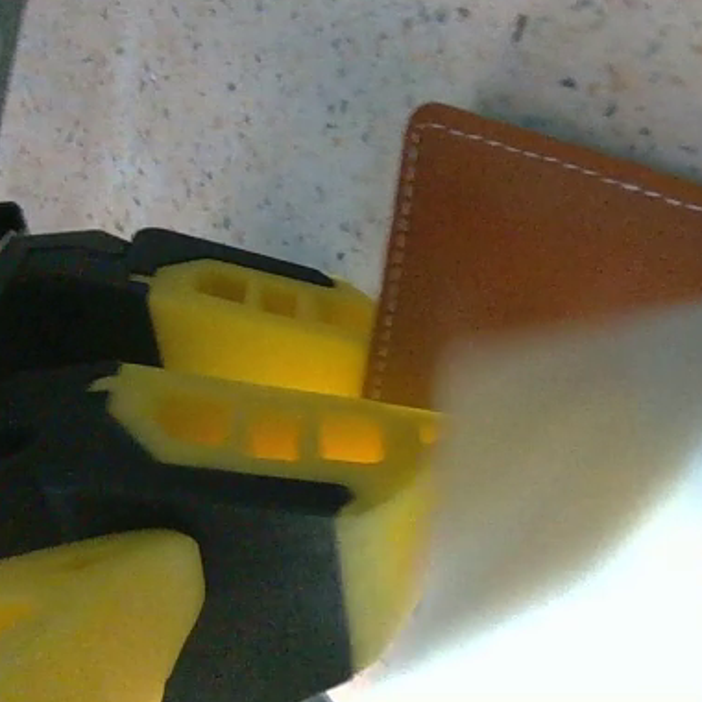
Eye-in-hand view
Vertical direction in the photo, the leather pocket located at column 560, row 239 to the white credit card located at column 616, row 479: down.
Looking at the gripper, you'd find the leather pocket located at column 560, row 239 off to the right in this shot.
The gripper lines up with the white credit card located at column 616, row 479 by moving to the right.
